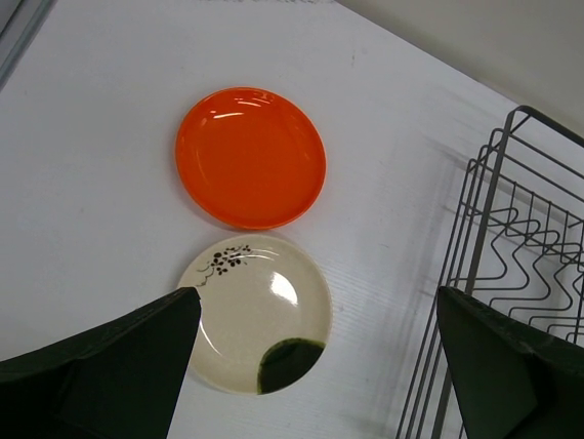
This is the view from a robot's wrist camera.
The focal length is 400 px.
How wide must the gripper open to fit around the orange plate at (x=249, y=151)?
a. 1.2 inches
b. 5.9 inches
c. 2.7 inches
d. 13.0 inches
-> b
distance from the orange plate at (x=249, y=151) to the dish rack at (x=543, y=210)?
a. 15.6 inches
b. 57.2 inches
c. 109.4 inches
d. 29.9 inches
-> a
